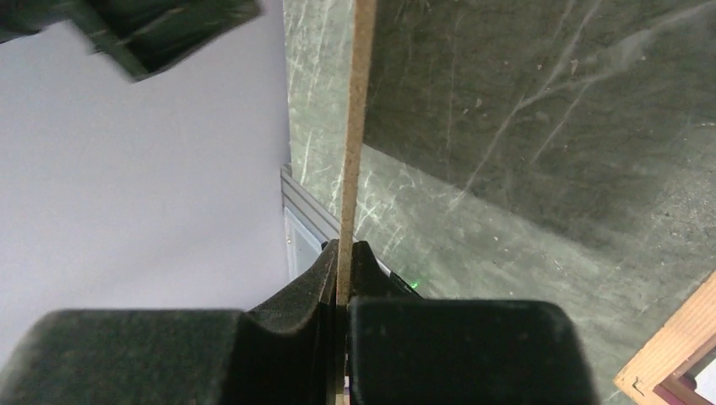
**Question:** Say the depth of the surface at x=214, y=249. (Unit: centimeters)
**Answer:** around 59.3 centimeters

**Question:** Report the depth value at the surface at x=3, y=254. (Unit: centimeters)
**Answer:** around 42.4 centimeters

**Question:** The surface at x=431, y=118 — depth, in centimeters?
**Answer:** around 29.8 centimeters

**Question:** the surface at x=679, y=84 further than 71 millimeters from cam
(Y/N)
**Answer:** Y

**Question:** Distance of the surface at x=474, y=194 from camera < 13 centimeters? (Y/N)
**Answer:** N

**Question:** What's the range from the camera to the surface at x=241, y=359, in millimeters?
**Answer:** around 34 millimeters

